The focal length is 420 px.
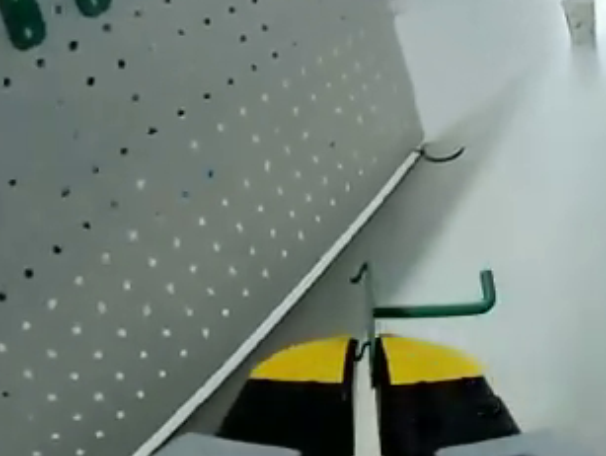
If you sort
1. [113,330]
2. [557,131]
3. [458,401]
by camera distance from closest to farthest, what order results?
[458,401]
[113,330]
[557,131]

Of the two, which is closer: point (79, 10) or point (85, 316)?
point (79, 10)

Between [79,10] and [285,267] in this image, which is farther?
[285,267]

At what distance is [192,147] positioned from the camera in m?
0.292

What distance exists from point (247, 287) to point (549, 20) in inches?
34.75

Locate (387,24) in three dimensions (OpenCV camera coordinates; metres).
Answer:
(0.095, -0.230, 0.429)

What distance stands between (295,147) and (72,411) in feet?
0.954

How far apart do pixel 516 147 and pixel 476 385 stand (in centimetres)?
44.6

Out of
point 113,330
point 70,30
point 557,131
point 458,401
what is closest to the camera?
point 458,401

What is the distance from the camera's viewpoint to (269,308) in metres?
0.377

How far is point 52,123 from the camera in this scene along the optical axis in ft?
0.710

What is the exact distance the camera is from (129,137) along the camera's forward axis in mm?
256

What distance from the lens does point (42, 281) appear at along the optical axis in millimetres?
230

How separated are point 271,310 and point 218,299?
0.205 feet

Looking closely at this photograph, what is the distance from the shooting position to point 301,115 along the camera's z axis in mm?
361

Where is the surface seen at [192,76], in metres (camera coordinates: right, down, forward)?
(-0.082, -0.105, 0.278)

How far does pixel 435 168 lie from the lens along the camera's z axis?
0.480m

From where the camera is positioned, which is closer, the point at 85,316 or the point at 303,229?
the point at 85,316

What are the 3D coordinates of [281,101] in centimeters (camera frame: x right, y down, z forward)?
(-2.0, -10.6, 34.3)

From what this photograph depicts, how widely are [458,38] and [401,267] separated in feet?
2.356

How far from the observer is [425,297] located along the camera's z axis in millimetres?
340

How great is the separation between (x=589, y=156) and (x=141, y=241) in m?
0.442

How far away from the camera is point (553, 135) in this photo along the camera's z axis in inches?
16.96
